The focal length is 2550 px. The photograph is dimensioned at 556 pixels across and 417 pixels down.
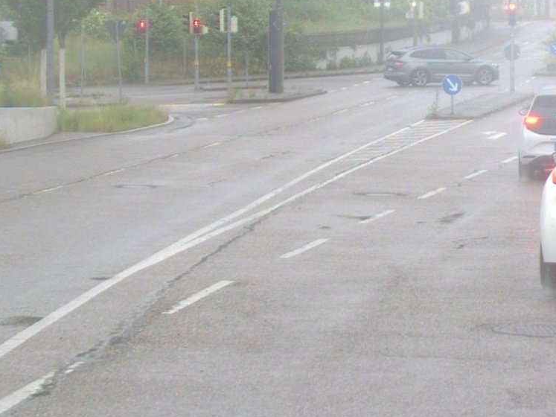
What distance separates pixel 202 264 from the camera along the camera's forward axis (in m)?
21.9

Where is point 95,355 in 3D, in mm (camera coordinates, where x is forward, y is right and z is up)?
(14704, -1044, -836)

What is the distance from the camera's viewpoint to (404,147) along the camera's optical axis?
160ft

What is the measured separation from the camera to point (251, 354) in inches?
593

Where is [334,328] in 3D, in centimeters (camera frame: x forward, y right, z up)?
(1659, 37, -77)

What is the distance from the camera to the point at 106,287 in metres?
19.2

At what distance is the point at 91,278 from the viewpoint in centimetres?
2026

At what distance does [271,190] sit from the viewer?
34987 mm

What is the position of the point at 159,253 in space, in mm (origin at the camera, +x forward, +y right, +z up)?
(23207, -1074, -402)

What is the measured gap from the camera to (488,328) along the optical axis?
1695 cm

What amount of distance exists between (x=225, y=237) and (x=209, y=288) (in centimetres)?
640

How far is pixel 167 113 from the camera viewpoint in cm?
6653

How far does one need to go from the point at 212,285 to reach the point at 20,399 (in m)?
7.04

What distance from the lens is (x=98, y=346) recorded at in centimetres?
1527
